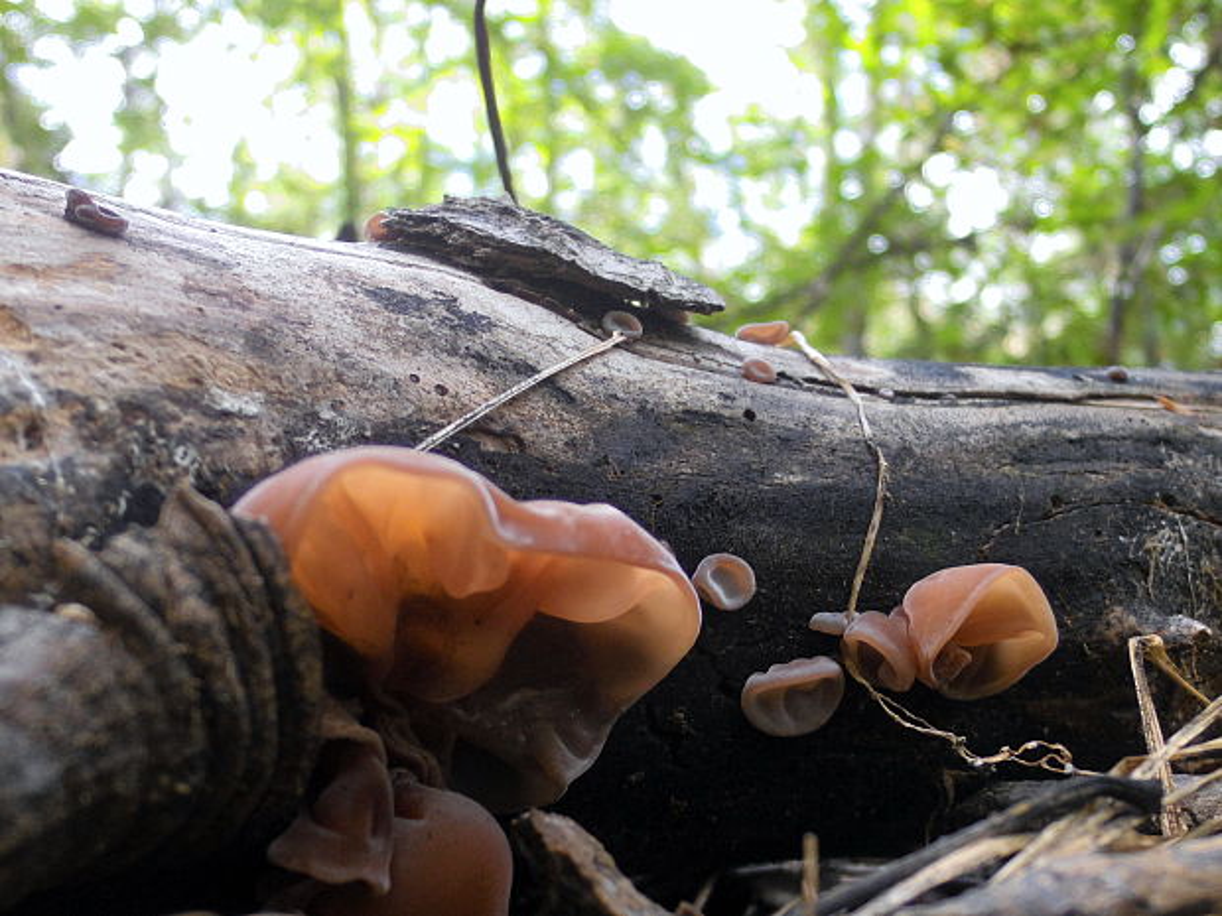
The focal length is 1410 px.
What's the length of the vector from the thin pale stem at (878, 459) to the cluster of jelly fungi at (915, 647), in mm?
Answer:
43 millimetres
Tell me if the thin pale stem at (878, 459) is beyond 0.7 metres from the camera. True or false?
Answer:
false
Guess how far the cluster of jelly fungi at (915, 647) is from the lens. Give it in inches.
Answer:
10.2 inches
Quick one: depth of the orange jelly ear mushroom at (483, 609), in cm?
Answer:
21.8 centimetres
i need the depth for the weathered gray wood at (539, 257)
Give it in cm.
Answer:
29.3 centimetres
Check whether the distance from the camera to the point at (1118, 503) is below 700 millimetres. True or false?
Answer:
true
